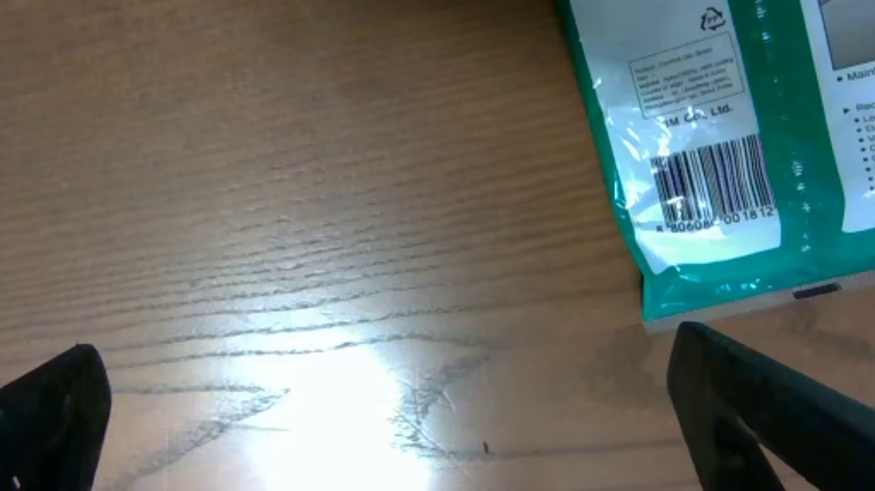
To point the jaws dead-on at the green-and-white printed packet seen at (723,47), how much should they move horizontally and vertically in the end effector's frame? Use centimetres.
=> right by 12.0 / up by 3.4
What's the remaining forward stroke to the green-and-white printed packet seen at (723,47)? Use centimetres. Leave out the unit.
=> 12.2
